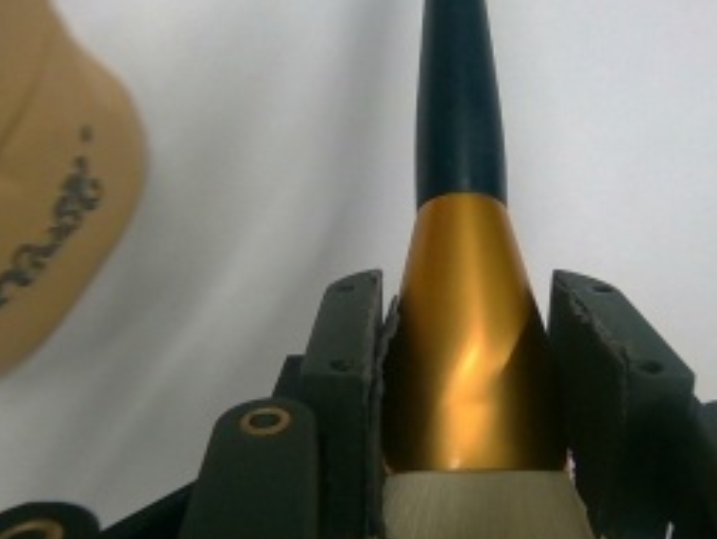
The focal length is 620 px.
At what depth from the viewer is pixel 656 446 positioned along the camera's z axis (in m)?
0.07

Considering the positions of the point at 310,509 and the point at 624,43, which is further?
the point at 624,43

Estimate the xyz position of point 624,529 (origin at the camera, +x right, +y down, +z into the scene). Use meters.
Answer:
(0.032, 0.031, 0.070)

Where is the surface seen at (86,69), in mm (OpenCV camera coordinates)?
(-55, -41, 131)

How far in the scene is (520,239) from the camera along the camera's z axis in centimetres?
16.5

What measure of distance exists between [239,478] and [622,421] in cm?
4.3

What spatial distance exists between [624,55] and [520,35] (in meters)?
0.03

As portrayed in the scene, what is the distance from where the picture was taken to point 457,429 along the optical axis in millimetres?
81

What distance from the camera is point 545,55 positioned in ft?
0.59

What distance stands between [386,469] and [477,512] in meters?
0.01

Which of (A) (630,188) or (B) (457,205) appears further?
(A) (630,188)

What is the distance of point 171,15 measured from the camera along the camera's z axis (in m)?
0.18

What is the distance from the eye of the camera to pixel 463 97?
10.3 cm

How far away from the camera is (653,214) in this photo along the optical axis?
0.17 metres

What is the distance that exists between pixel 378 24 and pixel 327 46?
17 mm

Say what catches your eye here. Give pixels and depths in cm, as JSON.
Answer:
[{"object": "handle", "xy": [460, 100], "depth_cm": 10.2}, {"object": "ferrule", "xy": [466, 370], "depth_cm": 8.3}]

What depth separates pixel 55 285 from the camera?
0.14 meters

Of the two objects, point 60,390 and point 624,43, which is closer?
point 60,390
